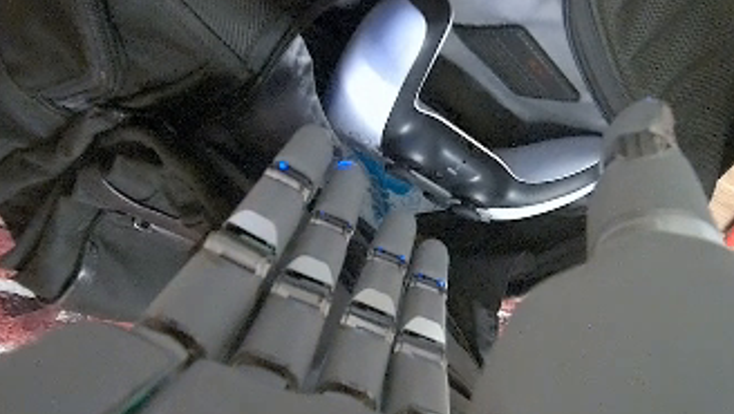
Taking depth into account, the surface at (x=647, y=72) and the surface at (x=565, y=164) are 9.4 centimetres apart.
Comparing the surface at (x=177, y=115) and the surface at (x=647, y=72), the more distant object is the surface at (x=177, y=115).
The surface at (x=278, y=1) lies at roughly 19.3 centimetres from the camera.
The depth of the surface at (x=565, y=164) minus the depth of the surface at (x=714, y=119) comes out to 7.2 centimetres.
The camera is separated from the surface at (x=685, y=108) by 21.5 centimetres.
The surface at (x=603, y=30) is at a depth of 18.2 centimetres.
